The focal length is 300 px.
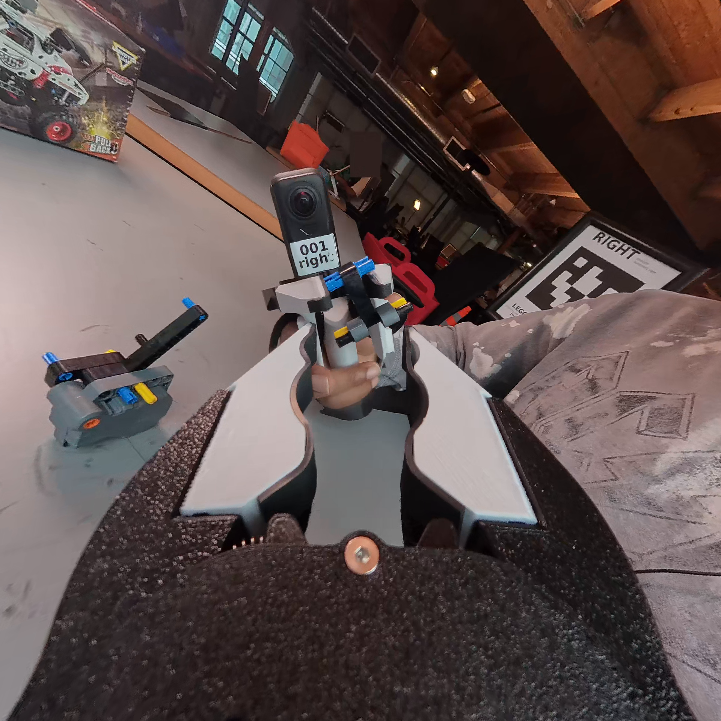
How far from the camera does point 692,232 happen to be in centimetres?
364.2

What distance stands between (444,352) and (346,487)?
0.830 ft

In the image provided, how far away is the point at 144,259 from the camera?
1.009 ft

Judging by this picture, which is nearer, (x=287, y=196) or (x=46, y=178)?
(x=287, y=196)

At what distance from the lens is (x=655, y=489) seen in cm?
19.4

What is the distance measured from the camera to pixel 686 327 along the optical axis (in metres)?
0.26

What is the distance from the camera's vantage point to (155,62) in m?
2.58

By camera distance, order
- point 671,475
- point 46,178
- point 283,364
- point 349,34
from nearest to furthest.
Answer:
point 283,364 → point 671,475 → point 46,178 → point 349,34

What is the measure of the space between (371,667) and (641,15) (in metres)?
4.76

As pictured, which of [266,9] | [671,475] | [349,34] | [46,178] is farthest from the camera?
[349,34]

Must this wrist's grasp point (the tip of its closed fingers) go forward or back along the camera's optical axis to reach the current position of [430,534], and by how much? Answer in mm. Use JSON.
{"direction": "back", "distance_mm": 95}

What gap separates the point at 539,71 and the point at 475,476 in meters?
4.60

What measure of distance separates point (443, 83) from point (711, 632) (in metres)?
6.56

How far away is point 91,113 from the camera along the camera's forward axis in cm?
36.5

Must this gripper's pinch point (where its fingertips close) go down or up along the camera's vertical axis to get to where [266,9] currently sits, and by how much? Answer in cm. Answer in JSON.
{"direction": "up", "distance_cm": 422.4}

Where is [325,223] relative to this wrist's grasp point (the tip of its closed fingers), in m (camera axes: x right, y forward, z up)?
(-0.030, 0.105, 0.103)

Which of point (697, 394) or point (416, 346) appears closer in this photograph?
point (416, 346)

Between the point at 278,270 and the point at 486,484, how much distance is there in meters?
0.51

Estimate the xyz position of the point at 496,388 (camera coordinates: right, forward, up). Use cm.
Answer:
(18.4, 40.8, -3.8)

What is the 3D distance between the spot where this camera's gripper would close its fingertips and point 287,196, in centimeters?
15.5

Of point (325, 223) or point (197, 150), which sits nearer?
point (325, 223)

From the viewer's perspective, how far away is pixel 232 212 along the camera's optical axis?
58.4 cm

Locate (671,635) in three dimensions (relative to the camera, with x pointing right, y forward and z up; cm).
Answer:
(16.0, 15.6, -14.2)

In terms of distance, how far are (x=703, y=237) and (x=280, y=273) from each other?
5.50m

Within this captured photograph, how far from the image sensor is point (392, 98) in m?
4.76

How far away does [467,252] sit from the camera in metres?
1.37

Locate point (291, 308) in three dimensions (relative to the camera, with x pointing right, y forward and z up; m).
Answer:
(-0.037, 0.162, 0.028)
